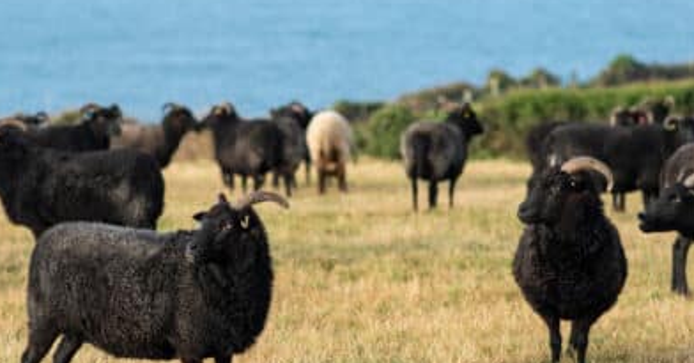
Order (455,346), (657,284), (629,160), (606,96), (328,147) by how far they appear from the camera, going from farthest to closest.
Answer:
(606,96) > (328,147) > (629,160) > (657,284) > (455,346)

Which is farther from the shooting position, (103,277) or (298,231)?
(298,231)

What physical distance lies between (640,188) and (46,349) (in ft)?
48.8

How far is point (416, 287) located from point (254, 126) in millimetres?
12665

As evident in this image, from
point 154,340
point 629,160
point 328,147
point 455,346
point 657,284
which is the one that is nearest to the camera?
point 154,340

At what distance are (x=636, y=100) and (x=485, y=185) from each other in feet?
57.8

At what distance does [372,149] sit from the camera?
184 feet

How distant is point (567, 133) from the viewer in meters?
25.7

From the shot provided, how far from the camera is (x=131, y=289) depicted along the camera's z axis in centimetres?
1189

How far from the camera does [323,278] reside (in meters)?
20.0

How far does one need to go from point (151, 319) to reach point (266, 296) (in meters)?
0.84

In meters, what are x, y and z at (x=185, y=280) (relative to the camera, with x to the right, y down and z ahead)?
(-1.15, 0.70, 11.81)

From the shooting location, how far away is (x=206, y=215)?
11.9 metres

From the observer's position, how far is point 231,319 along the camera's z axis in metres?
11.7

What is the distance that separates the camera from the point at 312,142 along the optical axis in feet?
108

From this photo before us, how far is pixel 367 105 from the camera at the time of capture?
69.6 metres

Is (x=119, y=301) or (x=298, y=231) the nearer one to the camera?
(x=119, y=301)

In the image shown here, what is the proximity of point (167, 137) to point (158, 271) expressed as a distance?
20.4 meters

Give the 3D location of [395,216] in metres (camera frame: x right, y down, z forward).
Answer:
(0.79, 0.57, 26.95)

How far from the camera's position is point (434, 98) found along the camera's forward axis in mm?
75618

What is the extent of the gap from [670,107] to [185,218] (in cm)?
1215

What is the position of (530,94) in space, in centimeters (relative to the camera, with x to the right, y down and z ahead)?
(600, -284, 5449)

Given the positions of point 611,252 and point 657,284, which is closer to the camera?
point 611,252
